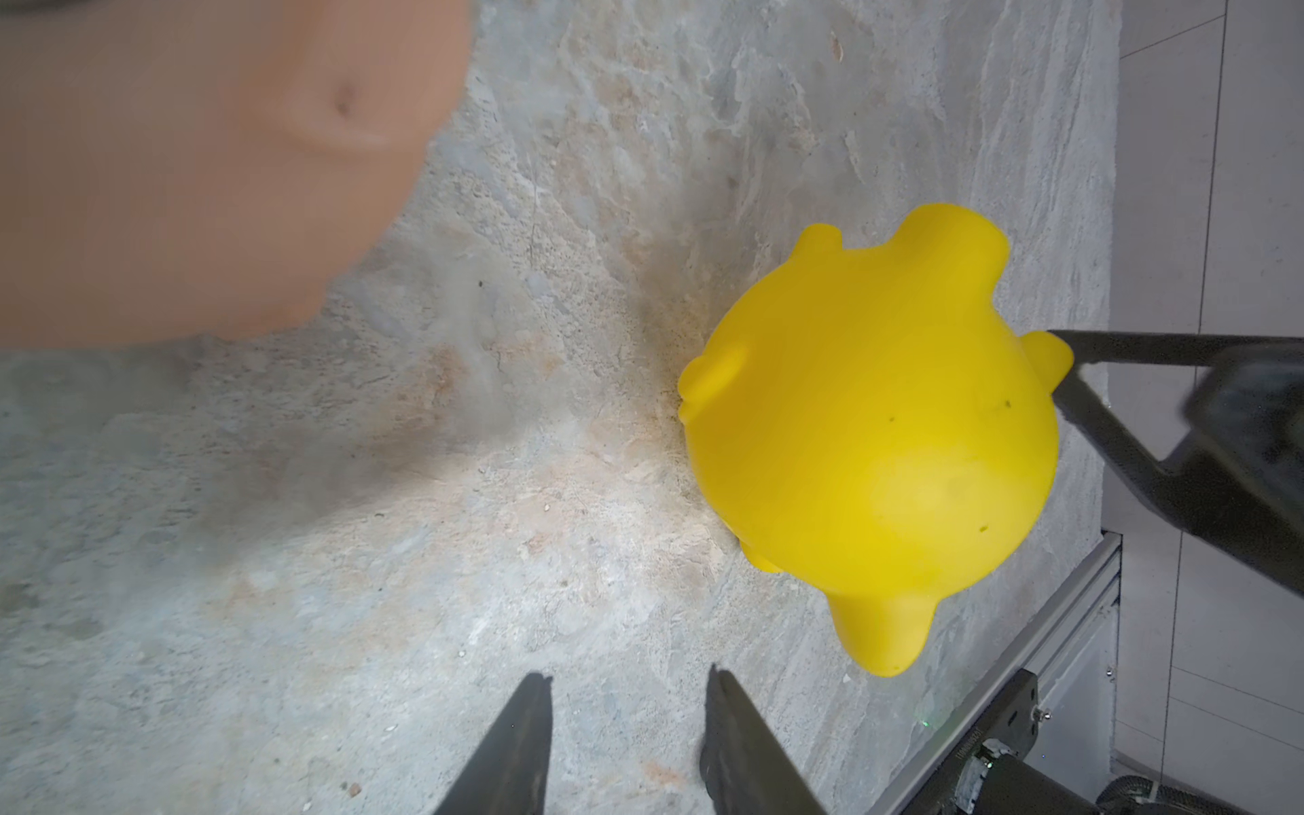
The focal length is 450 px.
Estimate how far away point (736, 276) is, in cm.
18.7
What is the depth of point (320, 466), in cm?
12.4
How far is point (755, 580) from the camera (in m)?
0.213
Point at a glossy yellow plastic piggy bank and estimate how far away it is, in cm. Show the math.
Pixel: (866, 414)
Endpoints: (756, 284), (1024, 536)
Span in pixels = √((1024 − 756)² + (536 − 284)²) = 368 px
Real span ≈ 10.1 cm
Distance = focal length × real span / span in pixels = 450 × 10.1 / 368 = 12.4 cm
